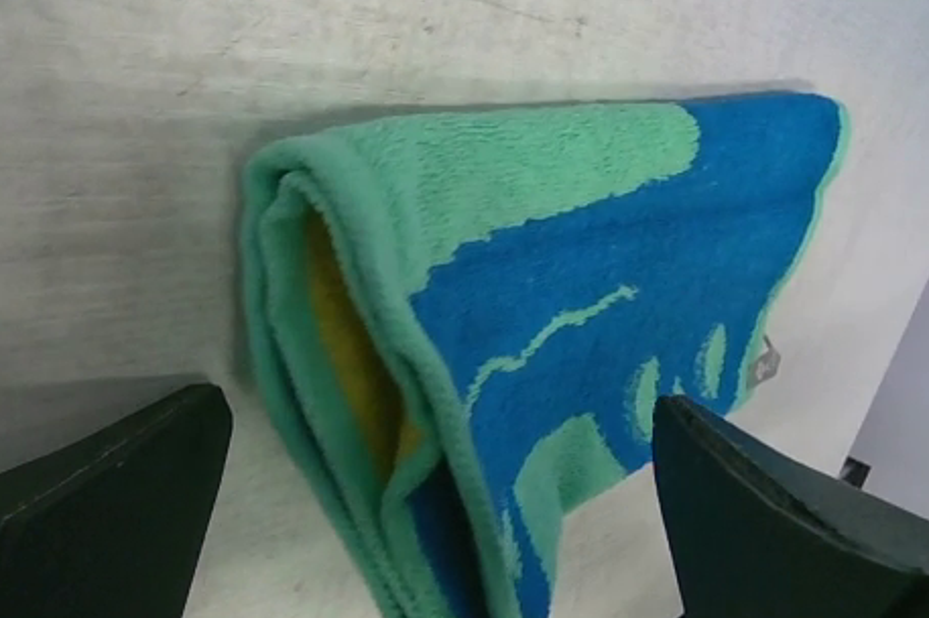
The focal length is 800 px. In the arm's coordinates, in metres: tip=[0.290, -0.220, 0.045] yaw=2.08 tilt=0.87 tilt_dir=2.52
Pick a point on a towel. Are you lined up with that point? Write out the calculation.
Towel: pixel (480, 291)
Going straight down, the gripper lands at: (417, 397)
Offset right in the picture ≈ 0.032 m
Offset up in the picture ≈ 0.005 m
Picture right, in the arm's axes = (cos(yaw), sin(yaw)) = (cos(2.08), sin(2.08)) = (-0.487, 0.873)
Picture up, in the arm's axes = (-sin(yaw), cos(yaw)) = (-0.873, -0.487)
Move = offset right * picture right + offset up * picture up = 0.032 * (-0.487, 0.873) + 0.005 * (-0.873, -0.487) = (-0.020, 0.026) m
New position = tip + move = (0.290, -0.220) + (-0.020, 0.026) = (0.270, -0.194) m
Distance to move = sqrt((-0.020)^2 + 0.026^2) = 0.033 m
Lined up (within 0.02 m)? 0.033 >= 0.02, so no
